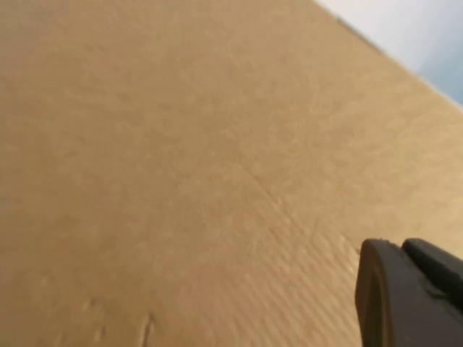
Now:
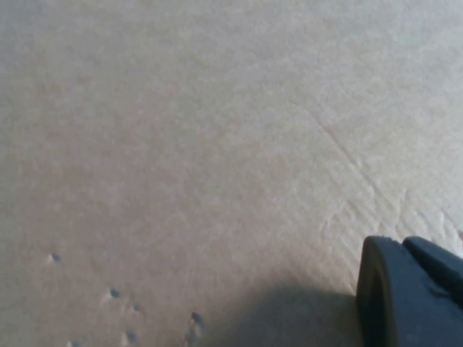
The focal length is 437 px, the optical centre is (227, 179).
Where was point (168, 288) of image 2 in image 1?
[133, 295]
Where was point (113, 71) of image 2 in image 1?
[94, 145]
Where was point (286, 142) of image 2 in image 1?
[224, 189]
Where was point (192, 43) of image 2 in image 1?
[154, 121]
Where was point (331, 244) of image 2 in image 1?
[256, 260]
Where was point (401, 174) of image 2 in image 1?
[311, 209]
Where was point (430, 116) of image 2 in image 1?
[336, 166]
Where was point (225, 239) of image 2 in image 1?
[176, 260]
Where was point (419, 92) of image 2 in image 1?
[328, 149]
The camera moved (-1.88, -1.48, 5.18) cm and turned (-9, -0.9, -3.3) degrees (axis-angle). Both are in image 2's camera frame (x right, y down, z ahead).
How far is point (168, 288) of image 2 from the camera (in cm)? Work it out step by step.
In image 1: (133, 295)
Lens distortion: small
With the camera's turn undone = (133, 295) rotated by (9, 0.9, 3.3) degrees = (138, 219)
Disparity in y = 219 − 288 = -69 px
Pixels from centre = 219 − 179 = 40 px
Depth = (focal length × move down − pixels from centre × move ahead) / disparity = (437 × (-1.48) − 40 × 5.18) / (-69) = (-646.76 − 207.2) / (-69) = -853.96 / (-69) = 12.4 cm
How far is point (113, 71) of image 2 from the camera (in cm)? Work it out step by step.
In image 1: (94, 145)
Lens distortion: small
With the camera's turn undone = (94, 145) rotated by (9, 0.9, 3.3) degrees = (102, 67)
Disparity in x = 102 − 113 = -11 px
Pixels from centre = 102 − 227 = -125 px
Depth = (focal length × move right − pixels from centre × move ahead) / disparity = (437 × (-1.88) − (-125) × 5.18) / (-11) = (-821.56 − (-647.5)) / (-11) = -174.06 / (-11) = 15.8 cm
